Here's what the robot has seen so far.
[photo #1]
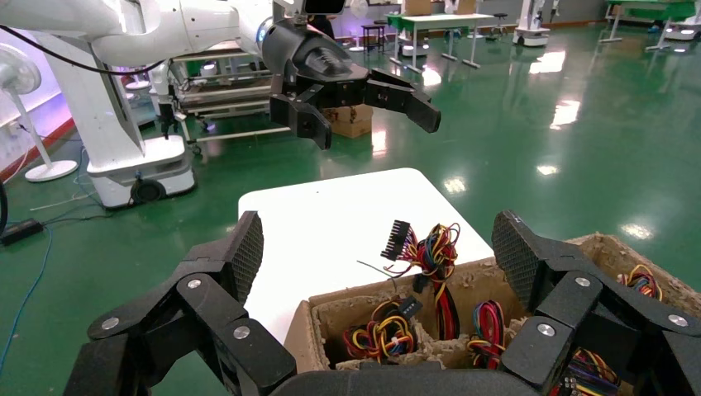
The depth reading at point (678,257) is 1.65 m.
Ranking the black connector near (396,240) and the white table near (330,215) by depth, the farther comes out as the white table.
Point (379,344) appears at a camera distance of 0.33 m.
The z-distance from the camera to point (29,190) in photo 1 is 2.49 m.
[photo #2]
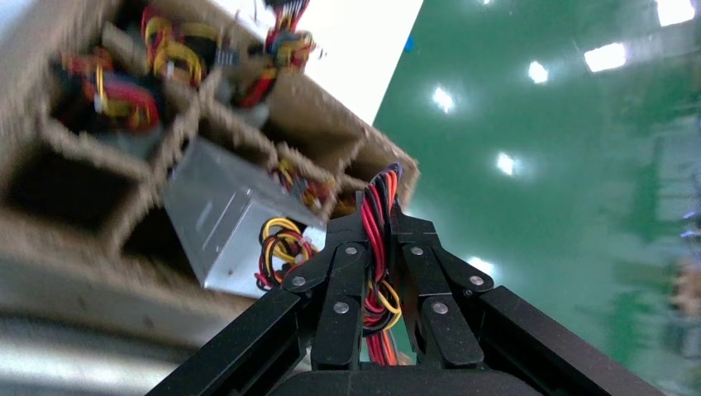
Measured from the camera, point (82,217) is 0.38 m away.
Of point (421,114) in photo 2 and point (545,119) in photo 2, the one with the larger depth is point (545,119) in photo 2.
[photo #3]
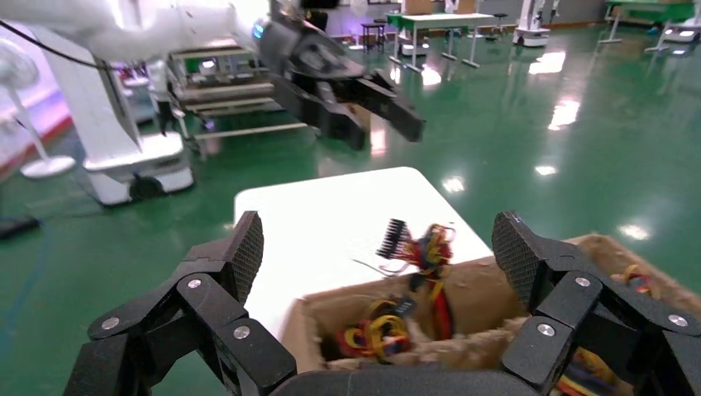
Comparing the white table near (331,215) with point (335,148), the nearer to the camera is the white table near (331,215).
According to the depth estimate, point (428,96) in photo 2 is 1.73 m from the camera.
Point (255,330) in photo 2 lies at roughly 0.08 m from the camera.
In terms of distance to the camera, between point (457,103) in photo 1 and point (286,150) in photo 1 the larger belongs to point (457,103) in photo 1.
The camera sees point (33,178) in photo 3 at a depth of 2.58 m.
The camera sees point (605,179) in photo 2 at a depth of 2.72 m.
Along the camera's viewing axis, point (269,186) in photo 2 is 0.33 m out.
